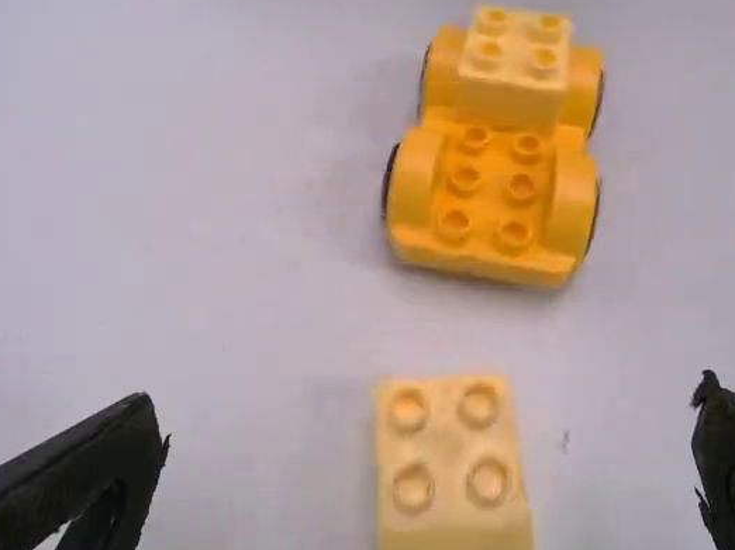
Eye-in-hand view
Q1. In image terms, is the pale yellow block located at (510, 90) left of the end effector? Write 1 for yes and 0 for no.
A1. 0

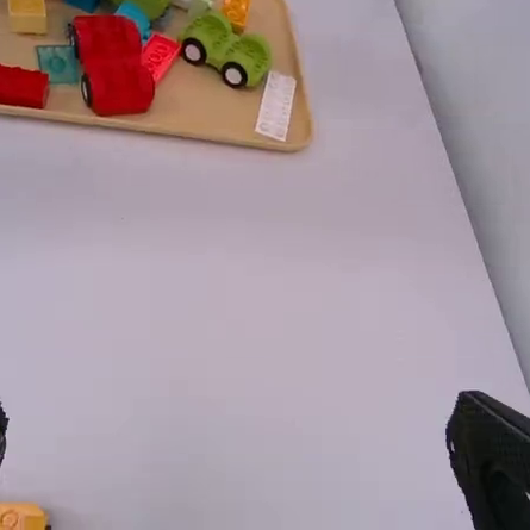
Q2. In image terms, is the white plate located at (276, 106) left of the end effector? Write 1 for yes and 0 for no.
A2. 0

